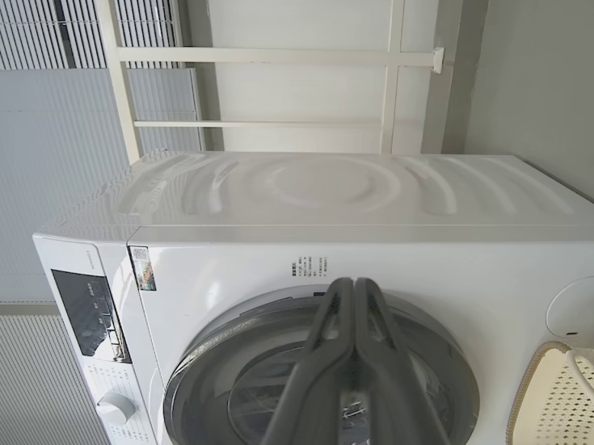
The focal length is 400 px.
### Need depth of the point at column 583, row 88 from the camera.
approx. 23.7 inches

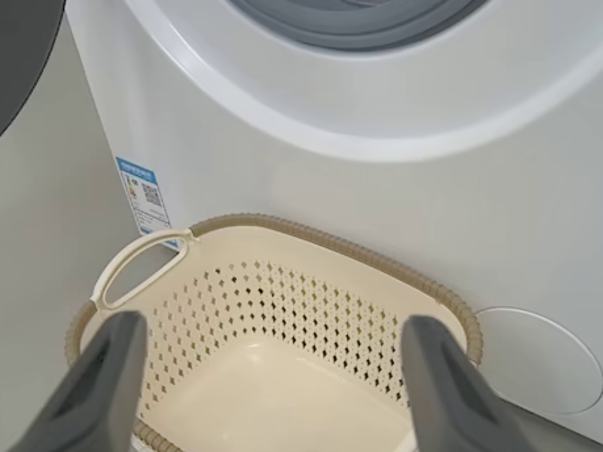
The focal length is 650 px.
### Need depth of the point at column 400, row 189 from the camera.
approx. 18.0 inches

